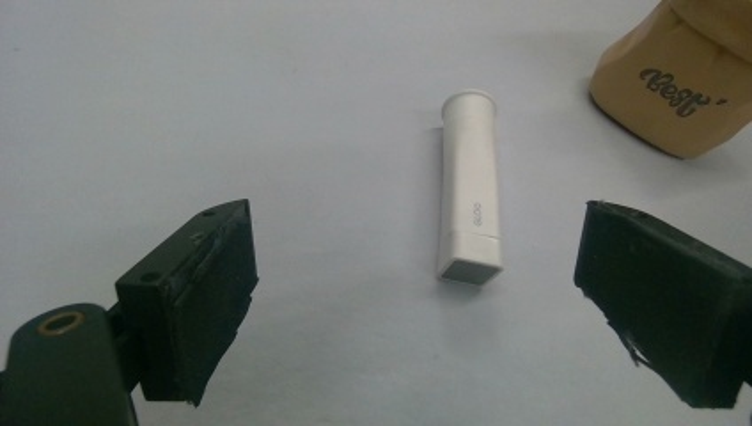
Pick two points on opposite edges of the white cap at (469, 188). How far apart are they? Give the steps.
Actual size ≈ 2.2 cm
Opposite edges: (442, 188), (497, 188)
Size in pixels = 497 - 442 = 55 px
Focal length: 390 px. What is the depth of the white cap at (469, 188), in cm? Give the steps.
Depth = focal length * actual size / size in pixels = 390 * 2.2 / 55 = 15.6 cm
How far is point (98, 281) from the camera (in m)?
0.128
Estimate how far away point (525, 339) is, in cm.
14.4
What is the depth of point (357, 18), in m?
0.246
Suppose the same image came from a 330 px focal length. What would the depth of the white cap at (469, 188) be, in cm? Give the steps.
Depth = focal length * actual size / size in pixels = 330 * 2.2 / 55 = 13.2 cm
